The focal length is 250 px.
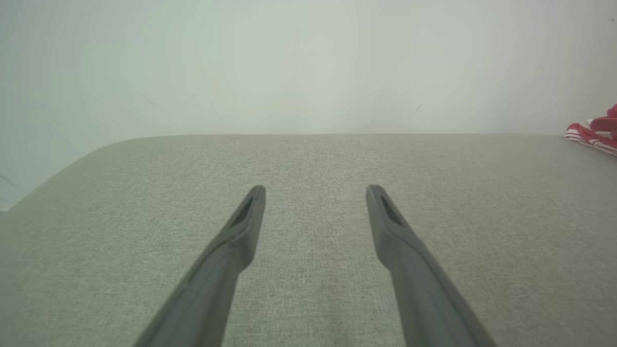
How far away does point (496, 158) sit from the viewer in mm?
335

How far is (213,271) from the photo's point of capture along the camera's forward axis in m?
0.068

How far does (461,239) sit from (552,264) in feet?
0.231

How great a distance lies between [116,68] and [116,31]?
0.070 meters

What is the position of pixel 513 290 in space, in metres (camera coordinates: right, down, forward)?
(0.149, 0.085, 0.168)

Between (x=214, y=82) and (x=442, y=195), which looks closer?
(x=442, y=195)

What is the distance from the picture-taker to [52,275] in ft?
0.614

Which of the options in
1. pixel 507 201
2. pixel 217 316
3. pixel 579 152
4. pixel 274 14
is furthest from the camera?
pixel 274 14

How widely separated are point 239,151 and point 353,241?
22.0 centimetres

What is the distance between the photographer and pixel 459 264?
7.37 inches

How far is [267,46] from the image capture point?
514 millimetres

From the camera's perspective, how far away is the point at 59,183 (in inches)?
11.96

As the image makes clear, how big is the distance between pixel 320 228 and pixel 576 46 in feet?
2.405

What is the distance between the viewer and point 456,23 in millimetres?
500

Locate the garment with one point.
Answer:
(612, 126)

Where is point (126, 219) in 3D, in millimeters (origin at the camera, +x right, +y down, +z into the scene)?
(-175, 44, 236)

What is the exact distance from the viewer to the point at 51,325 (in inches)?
6.09

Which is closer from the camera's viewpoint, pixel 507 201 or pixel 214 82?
pixel 507 201
